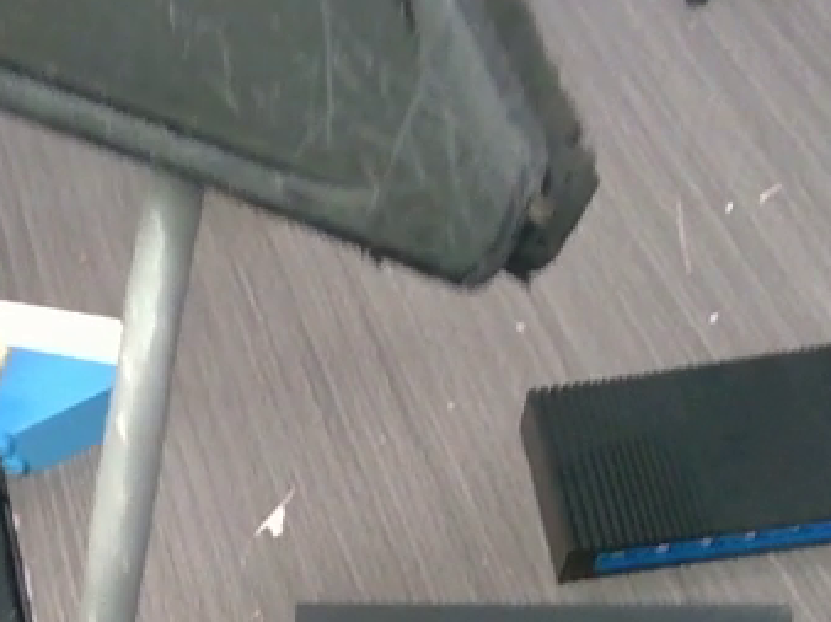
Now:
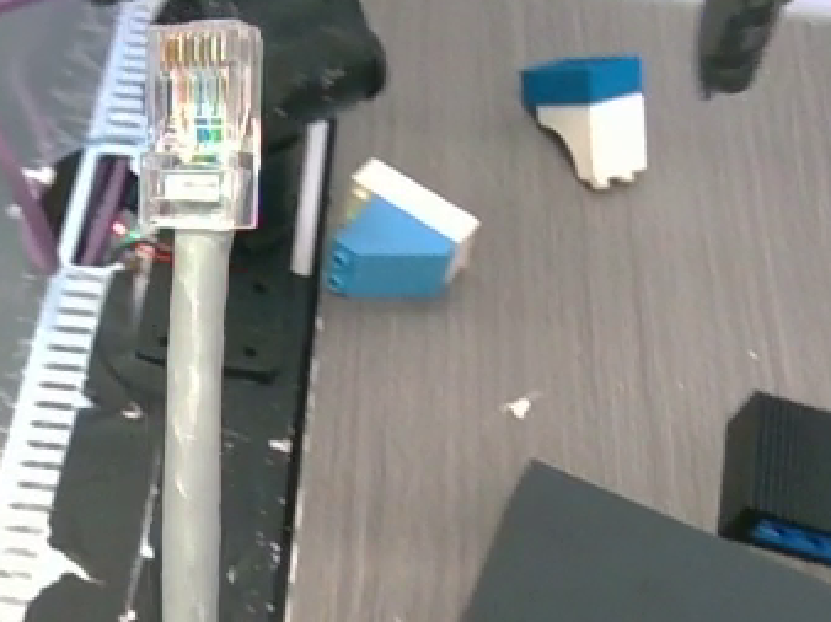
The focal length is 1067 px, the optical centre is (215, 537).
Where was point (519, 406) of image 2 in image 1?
[275, 520]
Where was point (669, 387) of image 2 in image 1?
[438, 412]
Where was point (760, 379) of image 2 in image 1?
[540, 355]
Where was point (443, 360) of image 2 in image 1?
[169, 500]
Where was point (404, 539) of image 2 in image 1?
out of view
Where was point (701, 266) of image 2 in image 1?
hidden
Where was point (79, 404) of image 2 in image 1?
out of view
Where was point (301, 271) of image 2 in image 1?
out of view
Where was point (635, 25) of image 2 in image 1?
out of view
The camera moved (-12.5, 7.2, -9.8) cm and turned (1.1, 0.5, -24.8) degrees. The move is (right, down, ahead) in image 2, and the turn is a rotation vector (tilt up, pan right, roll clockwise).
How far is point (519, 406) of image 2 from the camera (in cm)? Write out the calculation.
In image 1: (275, 520)
Lens distortion: small
Corrected for the turn = (275, 520) rotated by (-1.1, -0.5, 24.8) degrees = (263, 565)
Shift in x = 263 - 519 = -256 px
Pixels from centre = 263 - 215 = 48 px
Depth = (focal length · move right - pixels from centre · move ahead) / shift = (1067 · (-12.5) - 48 · (-9.8)) / (-256) = (-13337.5 - (-470.4)) / (-256) = -12867.1 / (-256) = 50.3 cm
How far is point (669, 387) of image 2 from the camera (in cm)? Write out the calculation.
In image 1: (438, 412)
Lens distortion: small
Corrected for the turn = (438, 412) rotated by (-1.1, -0.5, 24.8) degrees = (456, 535)
Shift in x = 456 - 669 = -213 px
Pixels from centre = 456 - 215 = 241 px
Depth = (focal length · move right - pixels from centre · move ahead) / shift = (1067 · (-12.5) - 241 · (-9.8)) / (-213) = (-13337.5 - (-2361.8)) / (-213) = -10975.7 / (-213) = 51.5 cm
